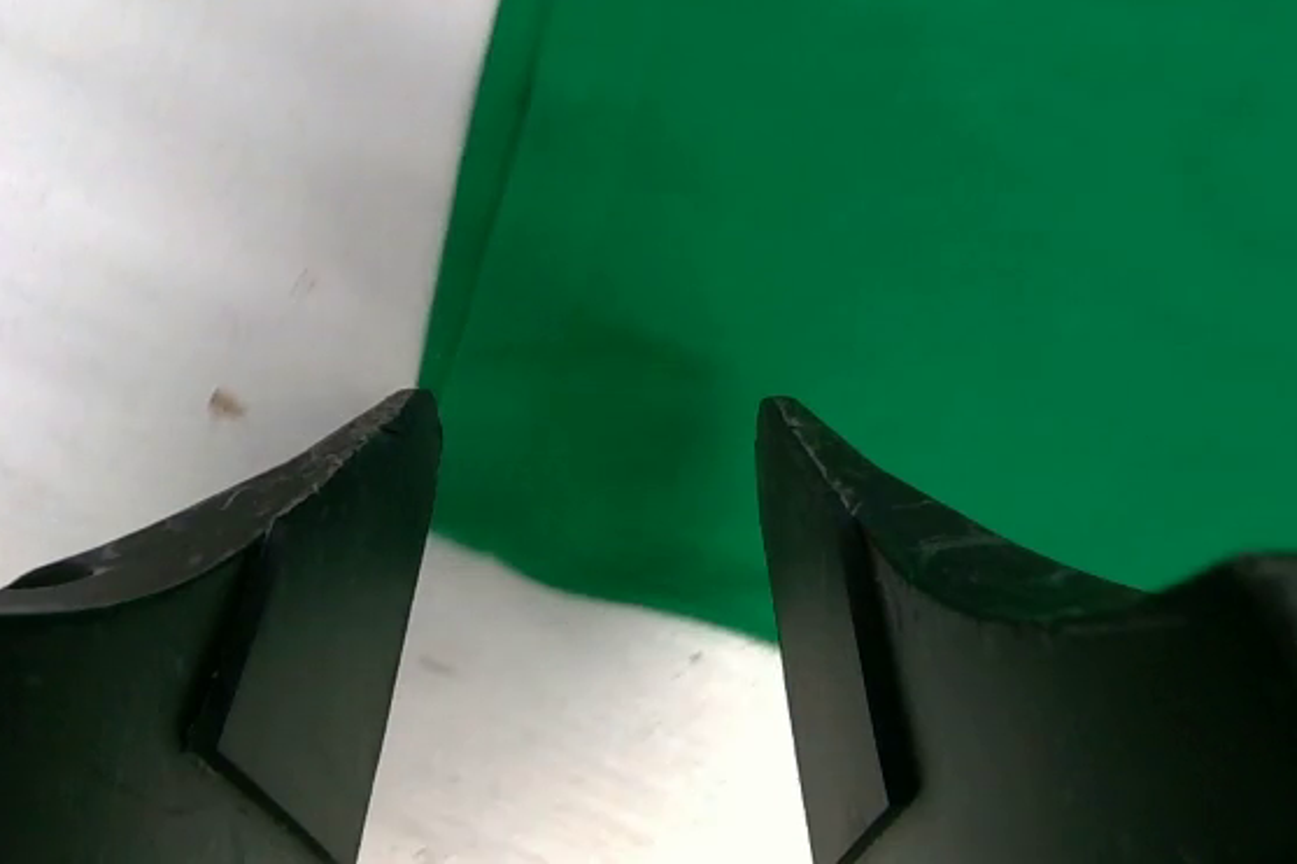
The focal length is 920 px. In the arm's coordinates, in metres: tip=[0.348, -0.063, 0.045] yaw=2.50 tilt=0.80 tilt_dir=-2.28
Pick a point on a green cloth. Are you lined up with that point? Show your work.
Green cloth: pixel (934, 96)
Where the gripper would land if lowered vertically: (588, 386)
Gap right in the picture ≈ 0.065 m
Gap up in the picture ≈ 0.056 m
Picture right, in the arm's axes = (cos(yaw), sin(yaw)) = (cos(2.50), sin(2.50)) = (-0.801, 0.598)
Picture up, in the arm's axes = (-sin(yaw), cos(yaw)) = (-0.598, -0.801)
Move = gap right × picture right + gap up × picture up = 0.065 × (-0.801, 0.598) + 0.056 × (-0.598, -0.801) = (-0.086, -0.006) m
New position = tip + move = (0.348, -0.063) + (-0.086, -0.006) = (0.262, -0.069) m
Length of the move = √((-0.086)² + (-0.006)²) = 0.086 m
Lined up (within 0.02 m)? 0.086 ≥ 0.02, so no
